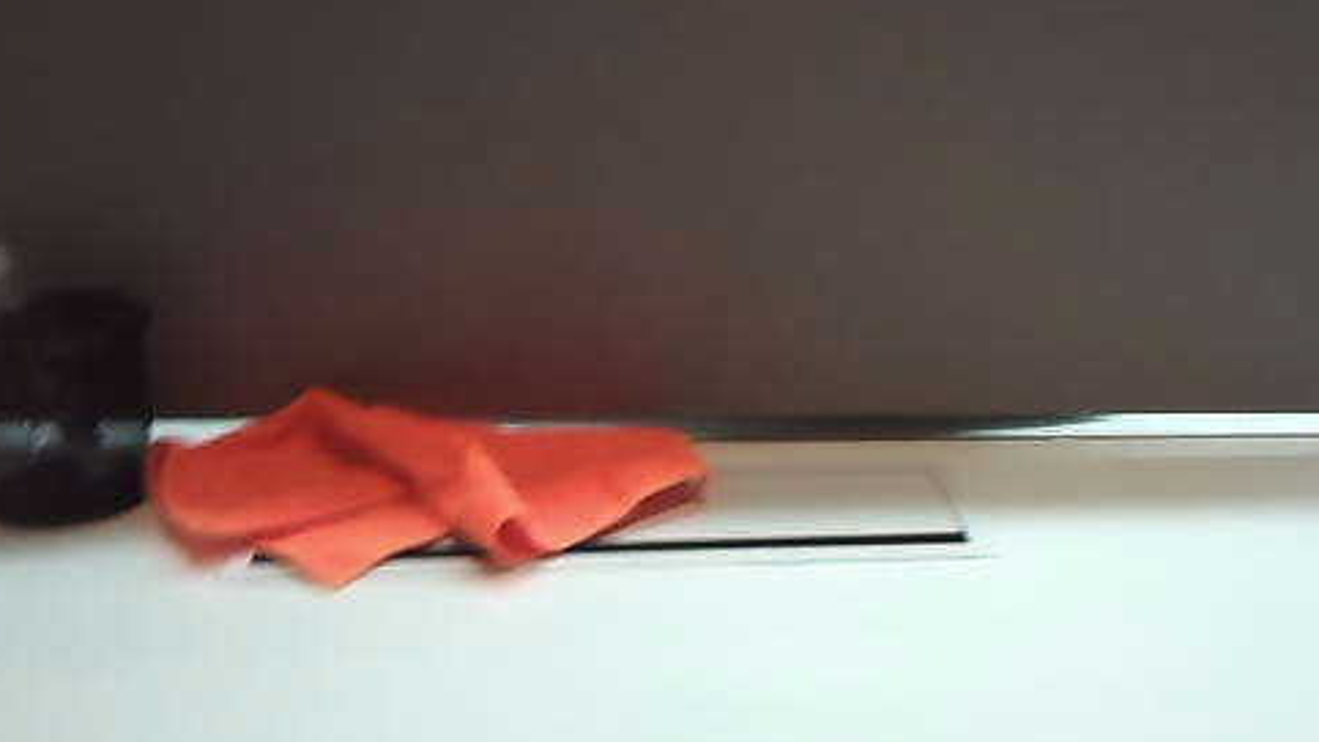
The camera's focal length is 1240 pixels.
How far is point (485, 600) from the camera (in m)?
0.60
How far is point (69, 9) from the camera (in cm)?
63.0
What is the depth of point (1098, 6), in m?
0.70
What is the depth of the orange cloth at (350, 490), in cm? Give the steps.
Actual span ~ 25.2 cm
Edges: (149, 467), (622, 521)
Span in the image = sqrt((622 - 149)**2 + (521 - 467)**2) = 476 px
Distance = focal length * actual span / span in the image = 1240 * 25.2 / 476 = 65.6 cm
